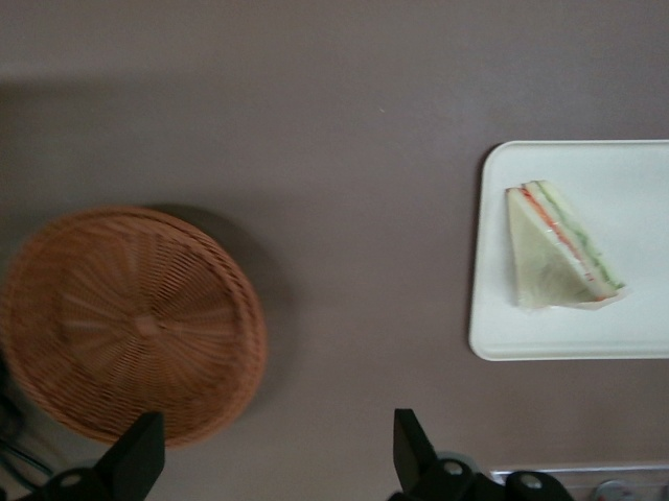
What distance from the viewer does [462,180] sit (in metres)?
0.460

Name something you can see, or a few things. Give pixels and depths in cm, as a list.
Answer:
- cream tray [628, 334]: 50.7 cm
- wrapped triangular sandwich [559, 251]: 45.3 cm
- reddish-brown wicker basket [131, 318]: 48.4 cm

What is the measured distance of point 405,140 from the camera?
1.472 ft

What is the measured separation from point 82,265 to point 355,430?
1.300ft

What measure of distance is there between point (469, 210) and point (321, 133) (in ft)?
0.627

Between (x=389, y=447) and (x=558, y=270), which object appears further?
(x=389, y=447)

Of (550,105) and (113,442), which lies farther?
(113,442)

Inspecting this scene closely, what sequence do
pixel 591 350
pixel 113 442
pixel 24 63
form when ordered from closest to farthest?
1. pixel 24 63
2. pixel 113 442
3. pixel 591 350

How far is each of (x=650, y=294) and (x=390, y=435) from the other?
0.372m

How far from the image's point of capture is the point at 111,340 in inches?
19.26

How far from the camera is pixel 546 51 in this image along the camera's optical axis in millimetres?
427

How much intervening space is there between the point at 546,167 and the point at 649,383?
324 millimetres

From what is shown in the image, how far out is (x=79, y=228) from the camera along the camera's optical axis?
425 mm

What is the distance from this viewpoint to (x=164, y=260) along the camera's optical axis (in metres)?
0.466

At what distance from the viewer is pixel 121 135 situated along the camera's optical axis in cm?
44.5

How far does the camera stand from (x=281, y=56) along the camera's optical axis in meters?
0.427

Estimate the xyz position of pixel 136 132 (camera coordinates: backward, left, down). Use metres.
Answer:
(-0.444, 0.221, -0.136)

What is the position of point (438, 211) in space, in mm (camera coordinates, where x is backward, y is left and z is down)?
(-468, -117, -51)
